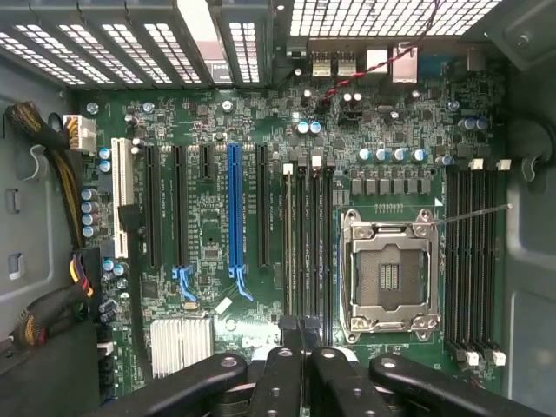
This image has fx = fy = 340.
Q1. Okay, pixel (129, 251) versus pixel (131, 50): which one's closer to the camera?
A1. pixel (131, 50)

Q2. Okay, pixel (503, 247) versus pixel (46, 119): which one's closer to the camera?
A2. pixel (46, 119)

Q3. Okay, pixel (123, 113) versus pixel (64, 387): which one's closer to the camera?
A3. pixel (64, 387)

Q4. From the viewpoint of this shot, is pixel (239, 183) under 20 inches away? Yes or no?
A4. Yes

Q5. Taking depth into account, what's the distance between pixel (64, 387) and pixel (129, 251) in inches?
A5. 3.5

Q6. Let me check the distance from pixel (239, 183) to pixel (131, 50). Measure in inches.
A6. 4.2

